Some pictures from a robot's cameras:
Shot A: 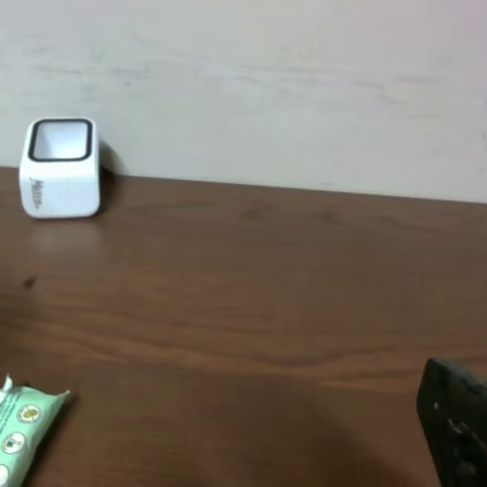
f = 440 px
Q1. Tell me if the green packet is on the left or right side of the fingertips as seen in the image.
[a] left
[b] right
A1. a

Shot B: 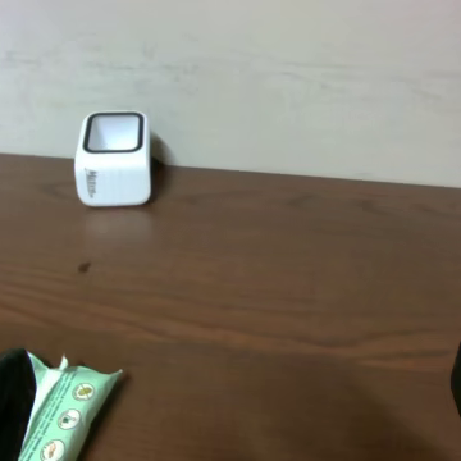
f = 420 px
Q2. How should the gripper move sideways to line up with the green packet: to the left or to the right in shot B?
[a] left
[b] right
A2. a

